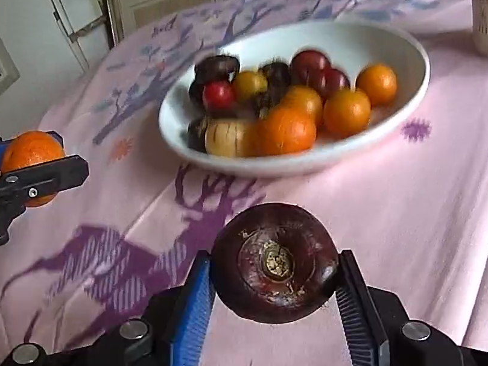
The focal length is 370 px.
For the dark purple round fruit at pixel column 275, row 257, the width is 1.5 inches.
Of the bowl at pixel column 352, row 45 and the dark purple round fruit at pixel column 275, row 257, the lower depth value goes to the dark purple round fruit.
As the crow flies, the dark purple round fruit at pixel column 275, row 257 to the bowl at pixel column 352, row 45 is 13.3 inches.
